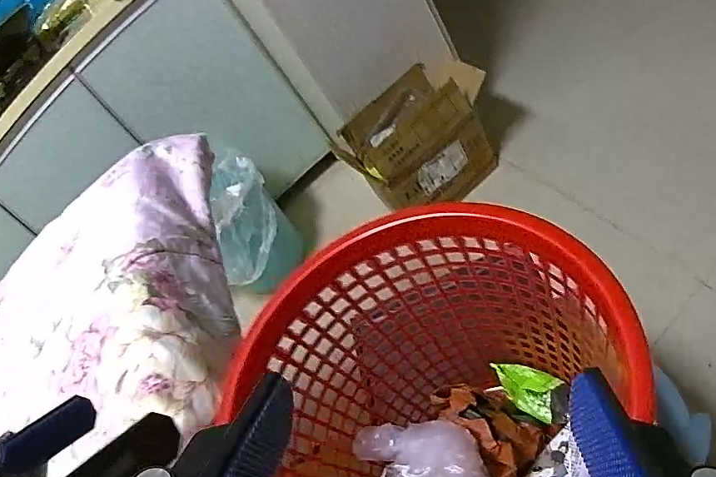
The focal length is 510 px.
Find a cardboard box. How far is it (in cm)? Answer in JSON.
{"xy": [420, 144], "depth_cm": 104.2}
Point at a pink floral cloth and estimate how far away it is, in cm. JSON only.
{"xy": [114, 310], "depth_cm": 30.3}
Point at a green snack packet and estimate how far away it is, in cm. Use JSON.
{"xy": [530, 389], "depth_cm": 33.1}
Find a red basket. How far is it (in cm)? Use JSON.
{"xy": [410, 302], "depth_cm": 30.4}
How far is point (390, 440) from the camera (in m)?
0.309
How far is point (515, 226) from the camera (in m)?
0.236
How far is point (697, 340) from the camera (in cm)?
79.2
